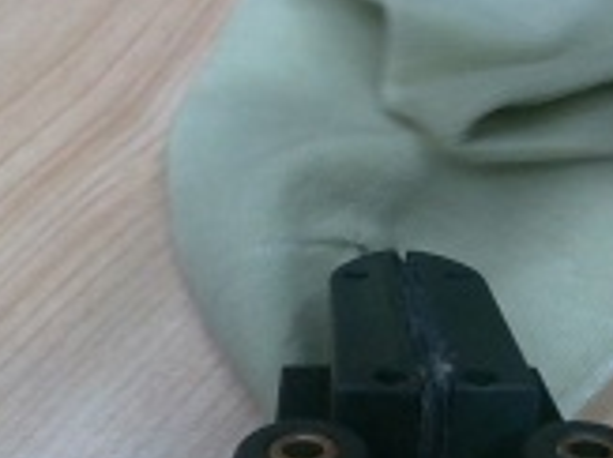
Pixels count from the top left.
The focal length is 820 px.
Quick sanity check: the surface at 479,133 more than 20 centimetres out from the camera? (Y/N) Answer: N
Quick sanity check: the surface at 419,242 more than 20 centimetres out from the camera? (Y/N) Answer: N
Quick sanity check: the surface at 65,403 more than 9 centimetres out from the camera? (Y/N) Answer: Y
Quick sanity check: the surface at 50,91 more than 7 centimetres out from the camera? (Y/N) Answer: Y
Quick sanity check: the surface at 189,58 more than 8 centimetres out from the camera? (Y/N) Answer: Y
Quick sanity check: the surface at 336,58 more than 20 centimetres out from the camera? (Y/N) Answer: N
